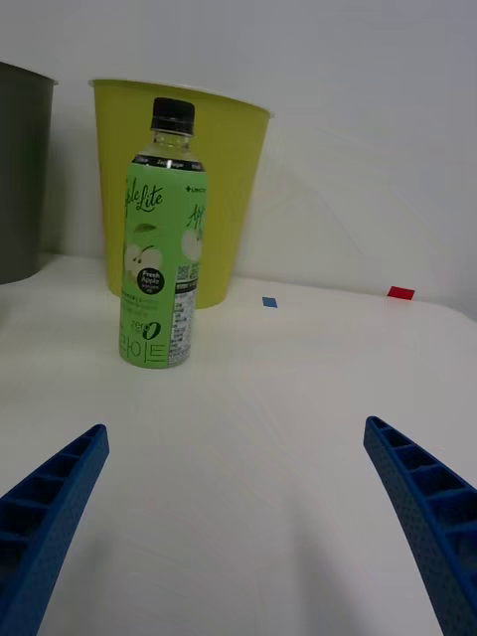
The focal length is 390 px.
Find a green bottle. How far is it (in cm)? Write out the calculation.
Location: (166, 195)
Endpoints: (155, 368), (172, 99)
Size in pixels = √((172 − 155)² + (368 − 99)²) = 270 px
Real size ≈ 20.7 cm
Distance from the camera = focal length × real size ÷ size in pixels = 390 × 20.7 ÷ 270 = 29.9 cm
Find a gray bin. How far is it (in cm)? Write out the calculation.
Location: (25, 104)
Endpoints: (27, 71), (27, 276)
Size in pixels = 276 − 71 = 205 px
Real size ≈ 22.8 cm
Distance from the camera = focal length × real size ÷ size in pixels = 390 × 22.8 ÷ 205 = 43.4 cm
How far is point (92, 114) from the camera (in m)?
0.536
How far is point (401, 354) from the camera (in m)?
0.449
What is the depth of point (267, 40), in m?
0.512
